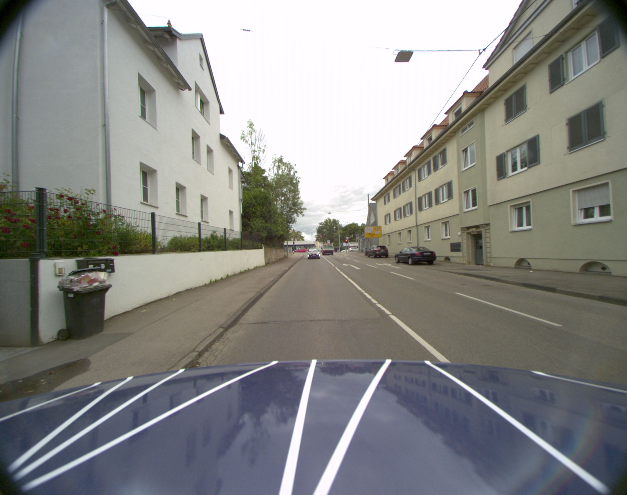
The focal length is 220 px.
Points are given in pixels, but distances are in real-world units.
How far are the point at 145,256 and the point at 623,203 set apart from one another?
51.9 ft

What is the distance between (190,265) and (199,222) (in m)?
3.80

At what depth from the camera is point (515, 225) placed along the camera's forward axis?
11831 mm

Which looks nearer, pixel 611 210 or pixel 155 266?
pixel 155 266

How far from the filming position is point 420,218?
21818 mm

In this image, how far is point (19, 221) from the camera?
4.21 metres

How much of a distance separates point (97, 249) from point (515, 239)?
55.1 feet

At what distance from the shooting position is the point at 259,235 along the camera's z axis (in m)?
18.4

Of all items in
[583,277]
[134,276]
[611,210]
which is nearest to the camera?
[134,276]

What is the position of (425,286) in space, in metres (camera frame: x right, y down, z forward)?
(4.78, 1.56, 9.49)

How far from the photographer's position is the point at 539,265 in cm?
1048

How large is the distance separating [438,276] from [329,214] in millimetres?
23170

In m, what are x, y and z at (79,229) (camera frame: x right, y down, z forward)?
(-4.59, -0.40, 4.30)

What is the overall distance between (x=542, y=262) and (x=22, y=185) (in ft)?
62.3

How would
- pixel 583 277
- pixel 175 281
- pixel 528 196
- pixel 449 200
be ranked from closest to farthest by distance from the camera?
1. pixel 175 281
2. pixel 583 277
3. pixel 528 196
4. pixel 449 200

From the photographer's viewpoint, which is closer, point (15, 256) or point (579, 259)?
point (15, 256)

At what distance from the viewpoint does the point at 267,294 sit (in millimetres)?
7873

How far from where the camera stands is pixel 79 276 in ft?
13.2

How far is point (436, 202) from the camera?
62.0 feet

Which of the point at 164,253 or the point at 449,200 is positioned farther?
the point at 449,200

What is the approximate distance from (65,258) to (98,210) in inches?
68.5

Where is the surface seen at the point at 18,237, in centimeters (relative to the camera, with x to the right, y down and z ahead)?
(-522, -21, 388)

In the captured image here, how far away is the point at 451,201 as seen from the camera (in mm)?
16806
